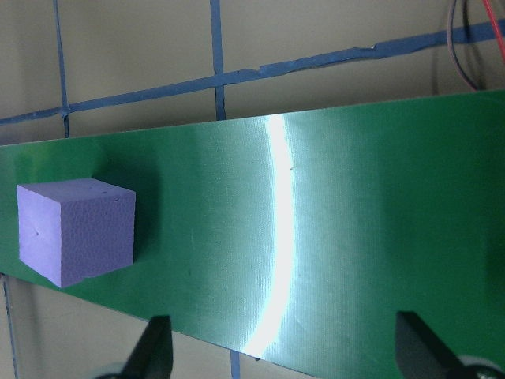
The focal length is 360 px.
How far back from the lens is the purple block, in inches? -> 9.7 inches or so.
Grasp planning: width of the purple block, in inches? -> 3.3 inches, roughly.
